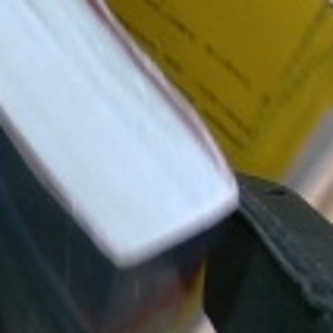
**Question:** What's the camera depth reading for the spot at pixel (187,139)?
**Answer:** approximately 9 centimetres

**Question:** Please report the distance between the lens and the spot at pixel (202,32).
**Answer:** approximately 15 centimetres

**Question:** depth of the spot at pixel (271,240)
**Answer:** approximately 9 centimetres

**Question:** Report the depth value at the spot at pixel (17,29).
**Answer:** approximately 11 centimetres

